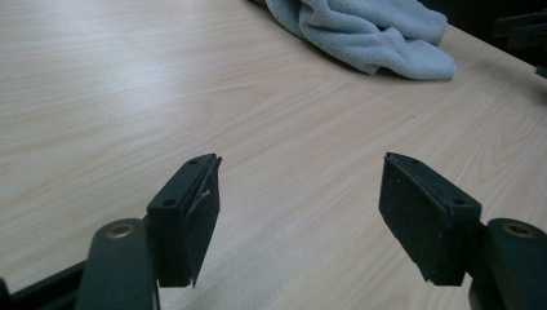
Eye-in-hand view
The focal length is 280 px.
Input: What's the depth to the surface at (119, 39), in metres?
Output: roughly 0.259 metres
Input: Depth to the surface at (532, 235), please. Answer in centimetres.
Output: roughly 6.3 centimetres
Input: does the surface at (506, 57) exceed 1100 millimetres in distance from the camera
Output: no
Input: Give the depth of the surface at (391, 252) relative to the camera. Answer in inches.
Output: roughly 7.0 inches
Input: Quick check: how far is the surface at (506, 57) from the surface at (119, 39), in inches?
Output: roughly 24.7 inches
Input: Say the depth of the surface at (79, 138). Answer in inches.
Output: roughly 7.0 inches
